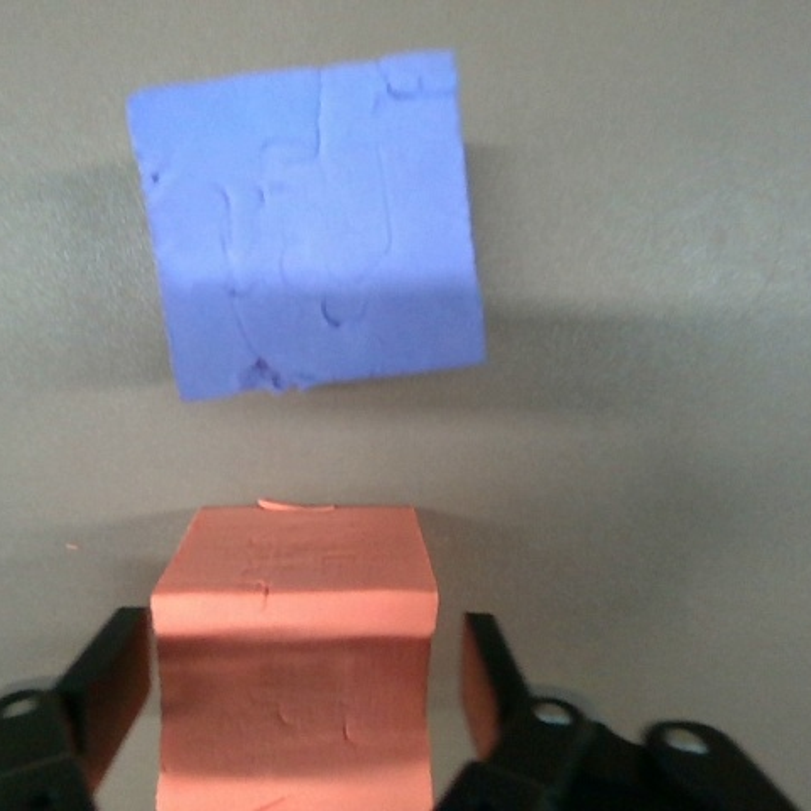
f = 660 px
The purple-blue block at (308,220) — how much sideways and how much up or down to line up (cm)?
Go 0cm to the right and 10cm up.
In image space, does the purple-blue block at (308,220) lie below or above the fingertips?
In the picture, the purple-blue block at (308,220) is above the fingertips.
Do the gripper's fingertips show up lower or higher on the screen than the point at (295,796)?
The gripper's fingertips are higher in the picture.
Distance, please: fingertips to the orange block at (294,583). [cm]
It measures 3cm.
